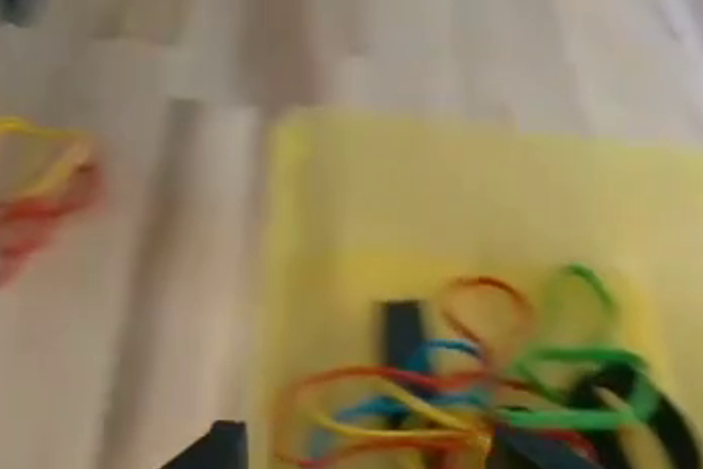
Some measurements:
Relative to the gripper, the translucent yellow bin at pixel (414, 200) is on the right.
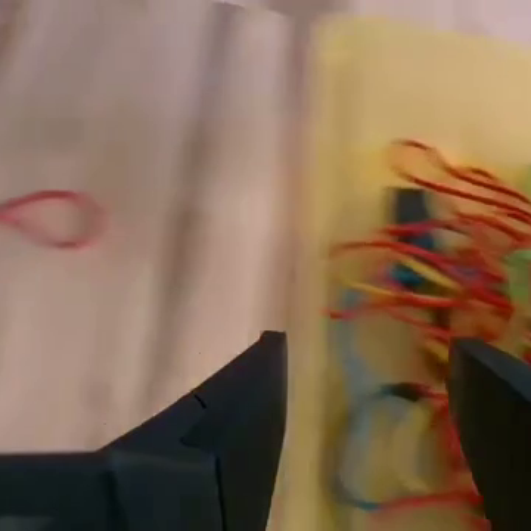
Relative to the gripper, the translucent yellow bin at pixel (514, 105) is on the right.
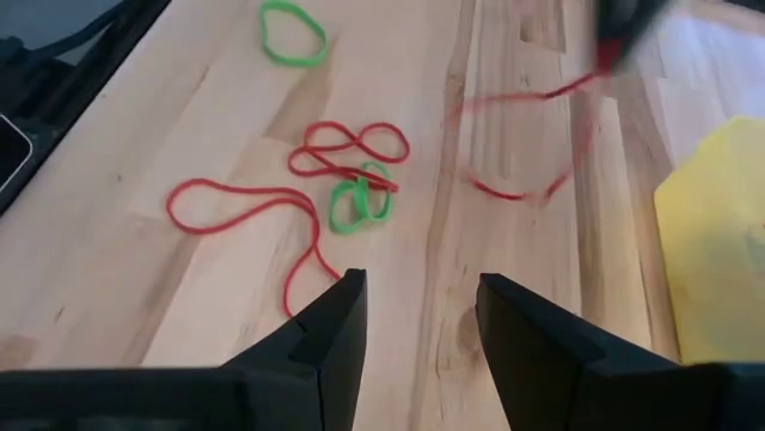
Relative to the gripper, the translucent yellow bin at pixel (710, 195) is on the right.
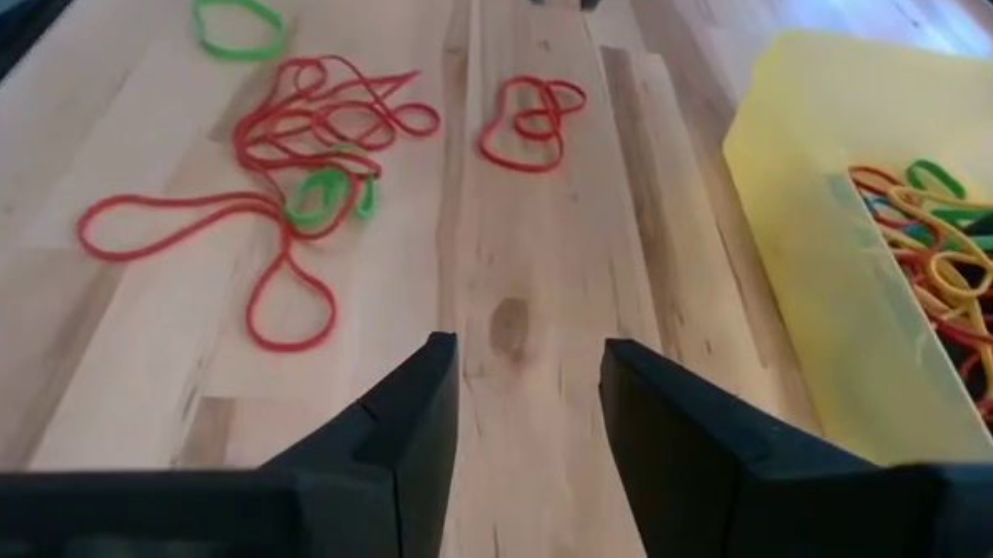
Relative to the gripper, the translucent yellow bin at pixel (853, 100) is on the right.
